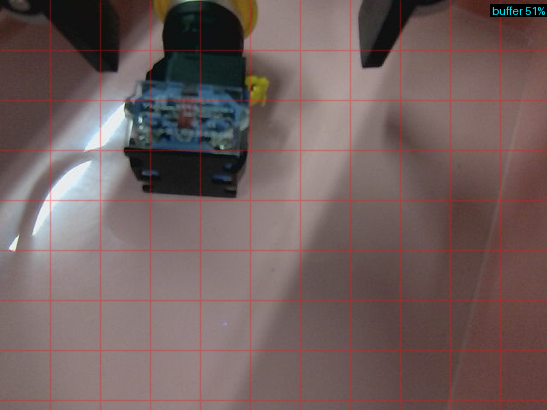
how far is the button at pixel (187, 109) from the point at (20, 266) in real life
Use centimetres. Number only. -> 7.3
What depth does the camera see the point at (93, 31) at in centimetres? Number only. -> 12.5
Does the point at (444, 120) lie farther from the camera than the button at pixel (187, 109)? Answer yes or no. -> Yes.
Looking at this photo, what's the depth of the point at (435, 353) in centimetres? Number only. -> 12.2
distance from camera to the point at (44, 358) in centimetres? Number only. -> 11.5
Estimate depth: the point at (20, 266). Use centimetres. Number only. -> 12.5
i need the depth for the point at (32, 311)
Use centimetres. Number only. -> 12.0
